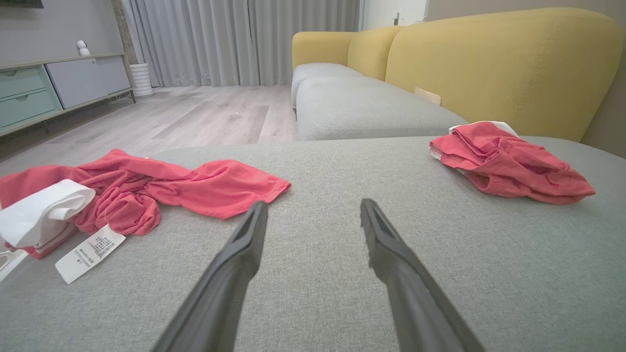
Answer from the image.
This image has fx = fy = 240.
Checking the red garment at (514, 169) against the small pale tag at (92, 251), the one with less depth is the small pale tag.
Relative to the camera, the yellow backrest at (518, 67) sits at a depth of sixty-six centimetres.
